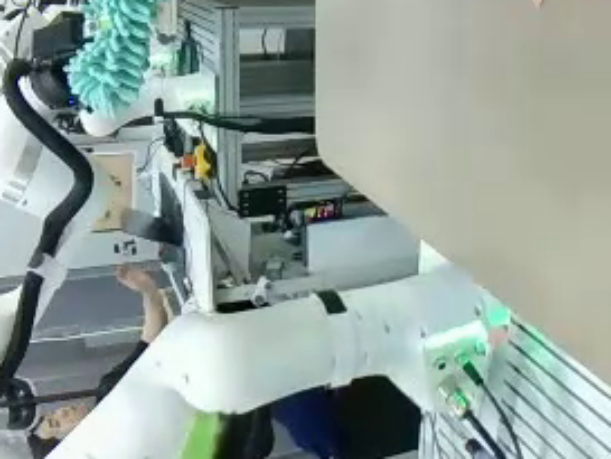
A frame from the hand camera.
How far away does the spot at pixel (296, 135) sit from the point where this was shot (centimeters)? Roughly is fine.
The spot at pixel (296, 135) sits about 239 cm away.

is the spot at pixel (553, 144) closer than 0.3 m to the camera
no

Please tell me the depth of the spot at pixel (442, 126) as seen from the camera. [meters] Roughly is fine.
Roughly 0.79 m from the viewpoint.

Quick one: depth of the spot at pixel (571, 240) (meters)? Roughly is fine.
Looks like 0.63 m.

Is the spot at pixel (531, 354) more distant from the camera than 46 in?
no

